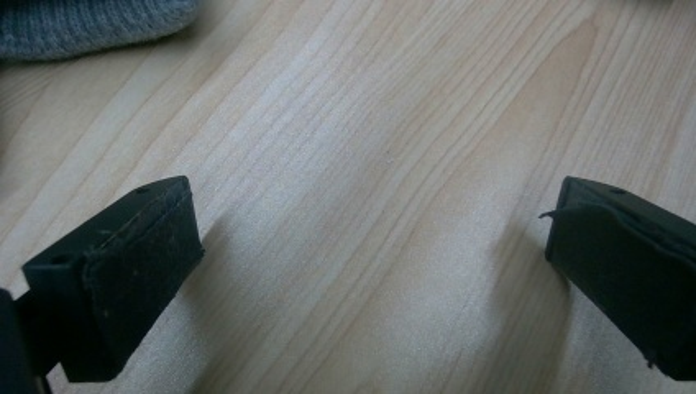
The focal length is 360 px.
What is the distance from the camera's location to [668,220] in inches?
2.48

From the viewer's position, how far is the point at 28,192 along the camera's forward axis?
0.102 m

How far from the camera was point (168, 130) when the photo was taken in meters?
0.110

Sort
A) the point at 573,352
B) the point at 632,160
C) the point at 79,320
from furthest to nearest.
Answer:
1. the point at 632,160
2. the point at 573,352
3. the point at 79,320

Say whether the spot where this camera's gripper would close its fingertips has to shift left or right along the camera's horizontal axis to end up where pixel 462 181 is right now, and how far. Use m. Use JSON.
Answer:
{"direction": "right", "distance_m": 0.023}

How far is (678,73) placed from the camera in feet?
0.395

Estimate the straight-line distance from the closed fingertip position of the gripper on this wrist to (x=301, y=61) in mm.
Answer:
55

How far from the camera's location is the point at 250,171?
0.343 feet

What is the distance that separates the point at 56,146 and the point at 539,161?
0.146 meters

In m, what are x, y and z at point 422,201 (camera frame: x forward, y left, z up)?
(0.102, -0.021, -0.001)

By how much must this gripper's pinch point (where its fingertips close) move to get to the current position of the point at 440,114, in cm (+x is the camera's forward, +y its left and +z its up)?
(0.1, -1.9, 2.8)

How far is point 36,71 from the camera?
11.8 centimetres

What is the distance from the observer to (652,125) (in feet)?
0.368

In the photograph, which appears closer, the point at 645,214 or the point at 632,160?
the point at 645,214

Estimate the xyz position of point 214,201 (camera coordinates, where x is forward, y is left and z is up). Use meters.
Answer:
(0.101, 0.038, -0.001)

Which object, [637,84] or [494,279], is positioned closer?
[494,279]

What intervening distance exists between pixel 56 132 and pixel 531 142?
147mm

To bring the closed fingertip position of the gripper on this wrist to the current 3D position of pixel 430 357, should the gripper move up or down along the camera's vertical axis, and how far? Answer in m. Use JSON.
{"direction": "down", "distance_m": 0.037}

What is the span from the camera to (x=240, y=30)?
0.411 ft

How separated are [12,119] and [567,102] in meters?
0.176

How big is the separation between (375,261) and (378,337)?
1.9 centimetres

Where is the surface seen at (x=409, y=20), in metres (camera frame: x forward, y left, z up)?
(0.128, -0.022, 0.064)

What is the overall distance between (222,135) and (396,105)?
5.5cm

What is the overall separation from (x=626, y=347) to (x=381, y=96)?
0.095m

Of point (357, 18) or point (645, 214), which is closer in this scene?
point (645, 214)

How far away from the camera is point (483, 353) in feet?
0.286

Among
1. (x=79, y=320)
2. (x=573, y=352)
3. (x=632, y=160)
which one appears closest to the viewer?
(x=79, y=320)
